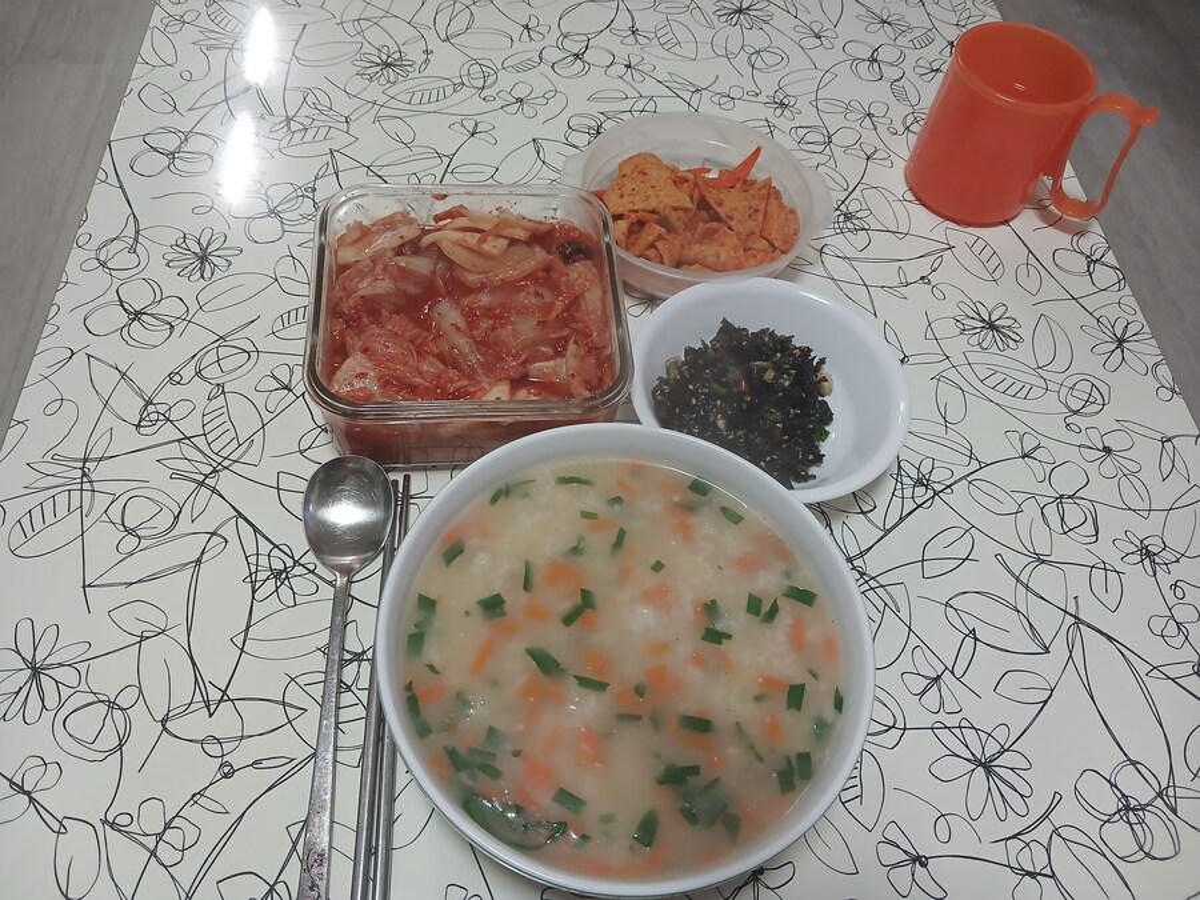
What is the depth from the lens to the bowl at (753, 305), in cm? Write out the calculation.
Edge pixels: (646, 319), (903, 446)
Actual span across the line of sight: about 14.8 cm
Apparent span = sqrt((903 - 646)^2 + (446 - 319)^2) = 287 px
Focal length: about 940 px
Depth = focal length * actual span / apparent span = 940 * 14.8 / 287 = 48.5 cm
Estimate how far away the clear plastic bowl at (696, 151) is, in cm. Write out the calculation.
Edge pixels: (560, 181), (823, 181)
Actual span across the line of sight: about 15.6 cm
Apparent span = 823 - 560 = 263 px
Depth = focal length * actual span / apparent span = 940 * 15.6 / 263 = 55.8 cm
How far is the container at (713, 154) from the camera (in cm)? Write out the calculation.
Edge pixels: (562, 182), (825, 184)
Actual span across the line of sight: about 15.6 cm
Apparent span = sqrt((825 - 562)^2 + (184 - 182)^2) = 263 px
Depth = focal length * actual span / apparent span = 940 * 15.6 / 263 = 55.8 cm
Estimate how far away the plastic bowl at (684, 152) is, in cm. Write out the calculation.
Edge pixels: (560, 181), (824, 181)
Actual span across the line of sight: about 15.7 cm
Apparent span = 824 - 560 = 264 px
Depth = focal length * actual span / apparent span = 940 * 15.7 / 264 = 55.9 cm
